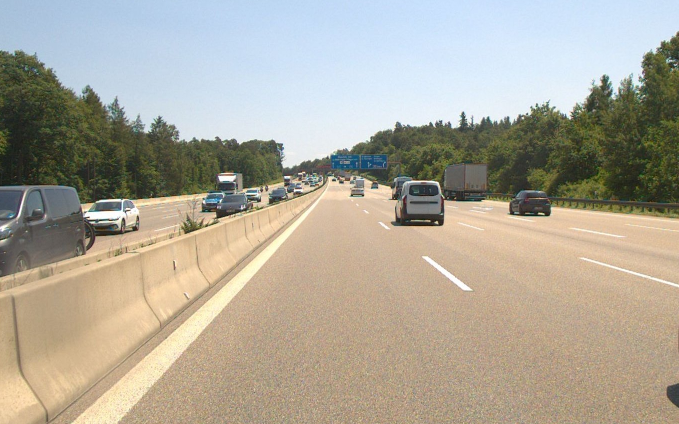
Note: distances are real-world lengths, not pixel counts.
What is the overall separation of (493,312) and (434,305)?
0.93 metres

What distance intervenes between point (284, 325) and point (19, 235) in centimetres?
808

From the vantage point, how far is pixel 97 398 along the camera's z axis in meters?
5.90

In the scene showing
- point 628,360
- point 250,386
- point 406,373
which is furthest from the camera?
point 628,360

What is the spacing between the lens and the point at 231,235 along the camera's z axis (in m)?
16.4

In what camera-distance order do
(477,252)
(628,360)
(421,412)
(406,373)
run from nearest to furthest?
1. (421,412)
2. (406,373)
3. (628,360)
4. (477,252)

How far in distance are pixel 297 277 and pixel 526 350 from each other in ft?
21.5

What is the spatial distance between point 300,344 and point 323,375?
137 centimetres

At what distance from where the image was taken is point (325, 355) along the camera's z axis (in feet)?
24.5

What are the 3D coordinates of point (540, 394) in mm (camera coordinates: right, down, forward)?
(1504, 1302, 6077)

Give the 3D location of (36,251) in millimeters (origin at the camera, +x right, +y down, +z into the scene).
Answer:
(-5698, 698, 15283)

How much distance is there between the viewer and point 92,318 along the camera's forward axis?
6.79 m

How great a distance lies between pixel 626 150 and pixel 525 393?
6585 cm

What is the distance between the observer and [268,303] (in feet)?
35.3

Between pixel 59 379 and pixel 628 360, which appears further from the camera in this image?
pixel 628 360

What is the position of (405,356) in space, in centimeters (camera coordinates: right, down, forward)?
(60, 127, 745)

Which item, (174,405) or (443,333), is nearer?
(174,405)

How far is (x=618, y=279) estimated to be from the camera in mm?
13750

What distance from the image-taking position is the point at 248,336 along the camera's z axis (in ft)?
27.6

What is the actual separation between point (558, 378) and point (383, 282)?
6.60 meters

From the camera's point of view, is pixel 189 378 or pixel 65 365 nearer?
pixel 65 365

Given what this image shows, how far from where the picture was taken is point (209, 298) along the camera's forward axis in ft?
36.5

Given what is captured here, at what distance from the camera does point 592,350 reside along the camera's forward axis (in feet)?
25.5
